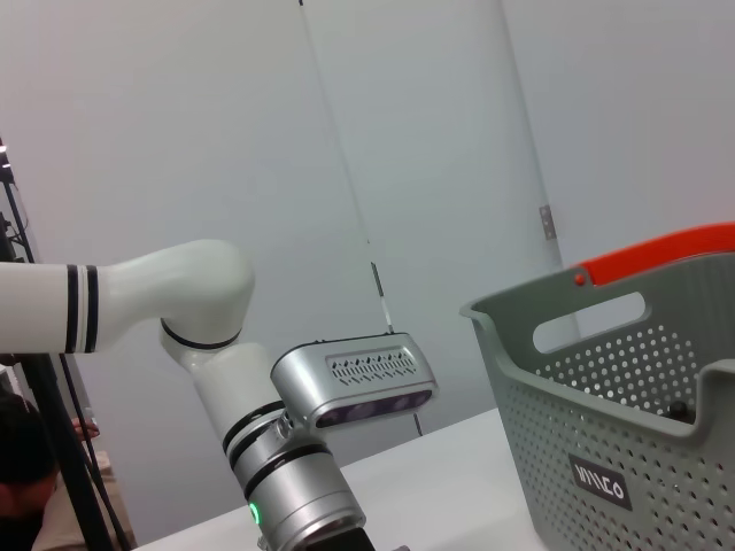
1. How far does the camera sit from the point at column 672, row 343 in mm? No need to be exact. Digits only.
618
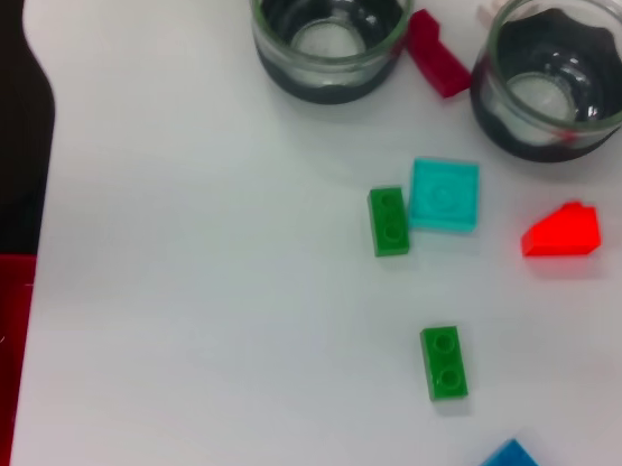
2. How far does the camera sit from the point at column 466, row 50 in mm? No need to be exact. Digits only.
374
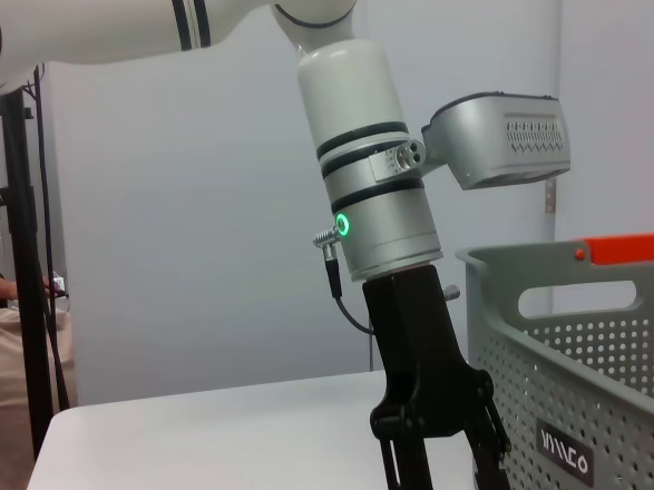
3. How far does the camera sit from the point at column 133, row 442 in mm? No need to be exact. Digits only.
687
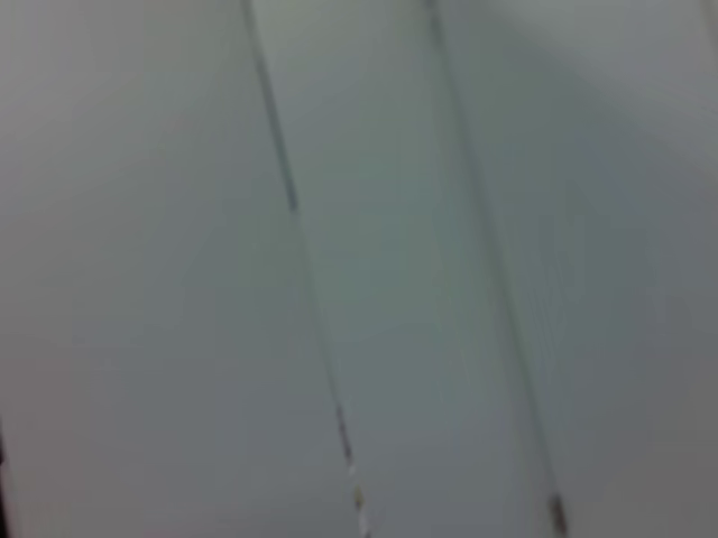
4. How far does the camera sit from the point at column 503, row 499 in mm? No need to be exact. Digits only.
850
